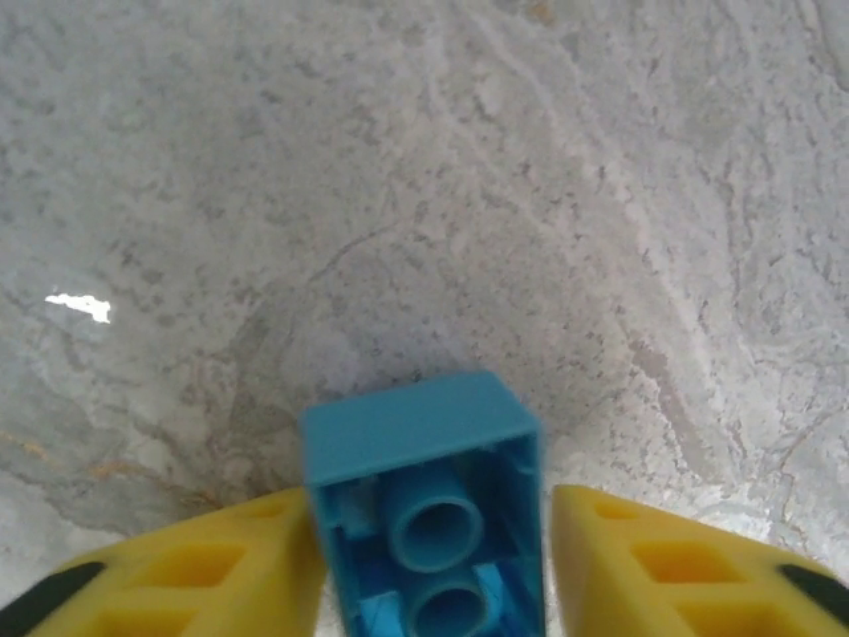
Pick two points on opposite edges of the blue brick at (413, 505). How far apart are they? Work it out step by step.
Real span ~ 3.2 cm
Endpoints: (314, 508), (539, 503)
Span in the image = sqrt((539 - 314)**2 + (508 - 503)**2) = 225 px
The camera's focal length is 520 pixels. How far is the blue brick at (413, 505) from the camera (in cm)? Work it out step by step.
Depth = focal length * real span / span in the image = 520 * 3.2 / 225 = 7.4 cm
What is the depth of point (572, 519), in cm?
7.5
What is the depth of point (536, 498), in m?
0.074
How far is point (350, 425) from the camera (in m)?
0.076
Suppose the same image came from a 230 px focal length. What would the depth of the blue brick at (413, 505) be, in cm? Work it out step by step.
Depth = focal length * real span / span in the image = 230 * 3.2 / 225 = 3.3 cm
